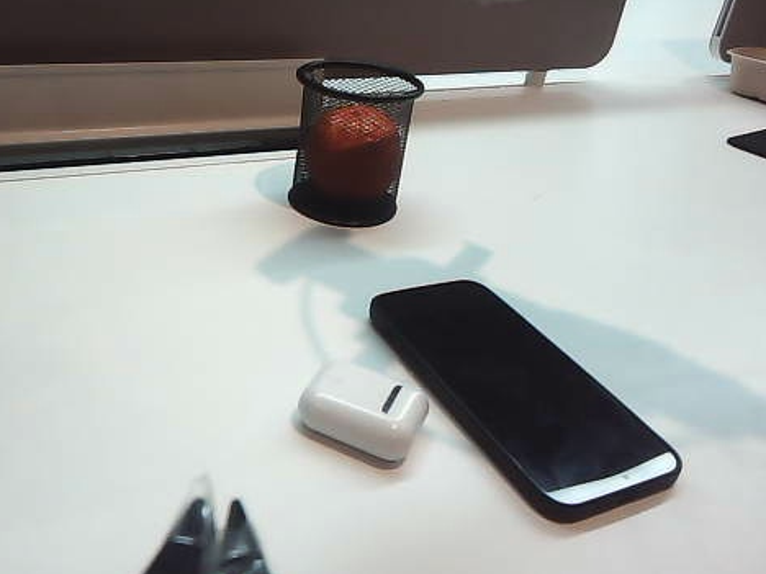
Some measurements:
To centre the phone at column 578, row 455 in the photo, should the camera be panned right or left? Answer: Right
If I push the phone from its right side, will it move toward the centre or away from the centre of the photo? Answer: Toward the centre
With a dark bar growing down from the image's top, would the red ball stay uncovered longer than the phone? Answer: No
